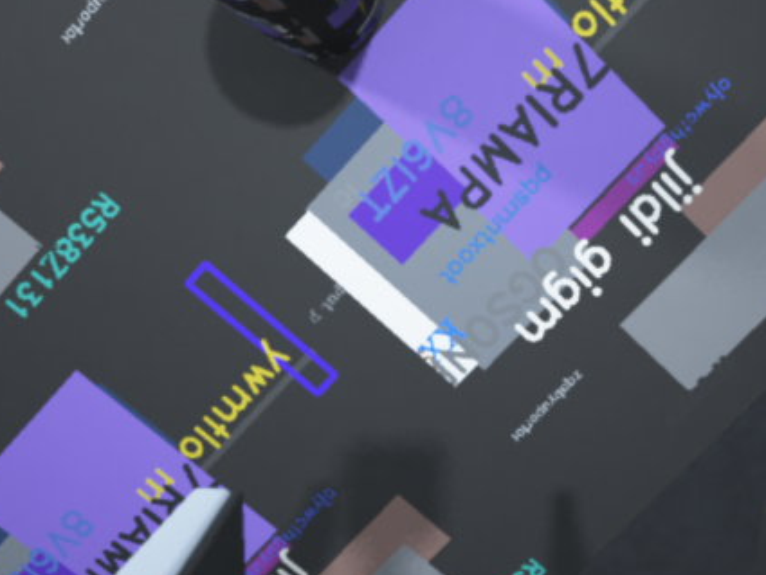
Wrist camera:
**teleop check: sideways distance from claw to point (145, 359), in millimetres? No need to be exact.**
Close to 180 mm to the left.

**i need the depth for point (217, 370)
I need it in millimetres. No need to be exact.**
337 mm.

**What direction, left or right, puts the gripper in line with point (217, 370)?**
Left, judging by the image.

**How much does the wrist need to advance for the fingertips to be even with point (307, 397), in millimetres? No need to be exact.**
Still 226 mm.

